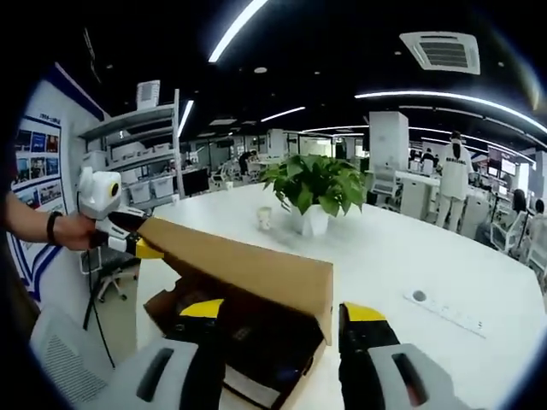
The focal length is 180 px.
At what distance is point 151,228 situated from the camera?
0.728ft

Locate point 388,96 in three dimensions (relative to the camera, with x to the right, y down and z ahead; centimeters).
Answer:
(266.7, -315.2, 316.5)

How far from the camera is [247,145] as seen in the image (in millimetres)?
6030

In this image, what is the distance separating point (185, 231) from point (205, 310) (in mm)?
141

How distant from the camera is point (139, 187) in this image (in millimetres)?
1611

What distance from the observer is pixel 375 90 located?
280.6 cm

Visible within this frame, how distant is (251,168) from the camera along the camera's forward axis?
226.34 inches

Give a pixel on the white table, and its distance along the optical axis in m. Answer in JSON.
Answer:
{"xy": [410, 256], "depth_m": 0.483}

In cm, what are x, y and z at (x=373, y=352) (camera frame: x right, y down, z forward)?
(3.4, 4.9, 4.7)

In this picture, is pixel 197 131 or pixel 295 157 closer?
pixel 295 157

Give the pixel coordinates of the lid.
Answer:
(248, 265)

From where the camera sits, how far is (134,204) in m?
1.61

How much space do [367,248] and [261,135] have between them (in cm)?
634.9

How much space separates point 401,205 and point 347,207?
8.669 ft

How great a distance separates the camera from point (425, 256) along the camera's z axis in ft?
1.54

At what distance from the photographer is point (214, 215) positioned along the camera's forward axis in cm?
94.4

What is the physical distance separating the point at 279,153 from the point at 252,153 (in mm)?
932

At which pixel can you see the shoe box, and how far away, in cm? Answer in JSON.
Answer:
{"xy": [248, 342], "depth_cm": 21.8}

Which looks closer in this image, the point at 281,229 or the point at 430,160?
the point at 281,229

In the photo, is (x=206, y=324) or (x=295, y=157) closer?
(x=206, y=324)
